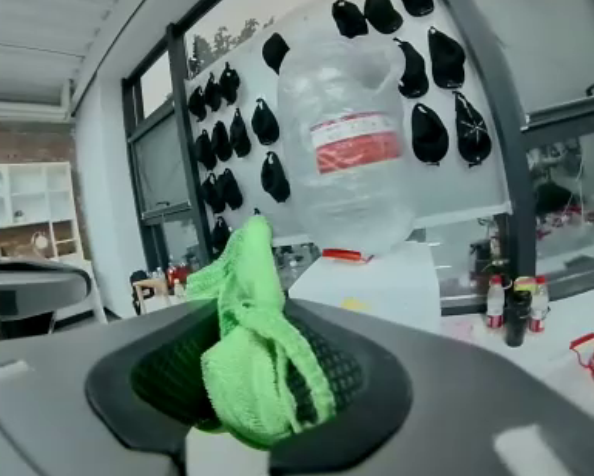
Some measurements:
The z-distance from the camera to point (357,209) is 45 cm.
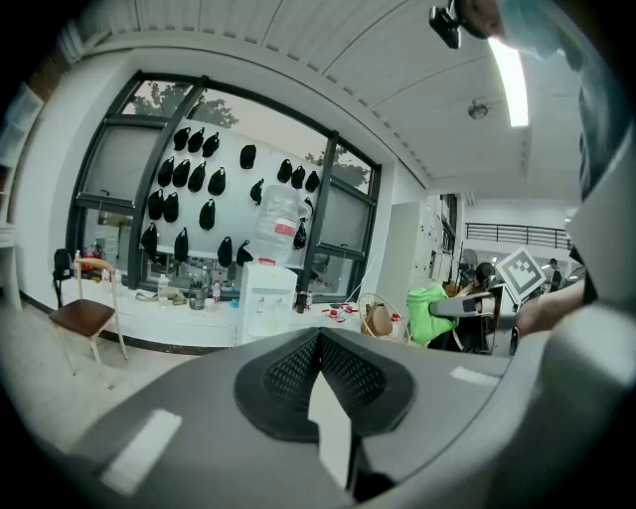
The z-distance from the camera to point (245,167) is 123 cm.
